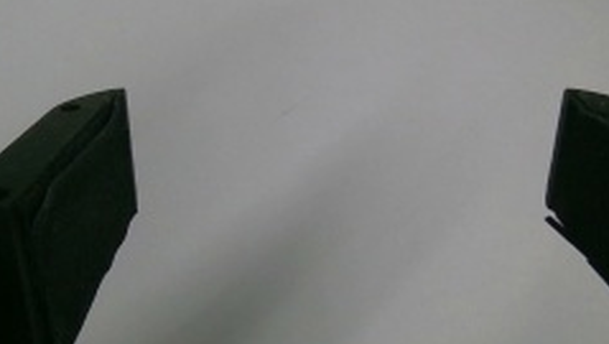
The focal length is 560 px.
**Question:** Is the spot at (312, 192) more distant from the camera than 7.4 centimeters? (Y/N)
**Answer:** Y

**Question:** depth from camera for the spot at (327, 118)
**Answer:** 18.8 centimeters

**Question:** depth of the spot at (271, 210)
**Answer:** 17.1 centimeters

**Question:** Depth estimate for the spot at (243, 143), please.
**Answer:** 17.7 centimeters

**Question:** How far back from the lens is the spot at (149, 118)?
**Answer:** 17.2 centimeters

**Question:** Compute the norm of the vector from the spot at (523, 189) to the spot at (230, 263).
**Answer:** 10.7 centimeters

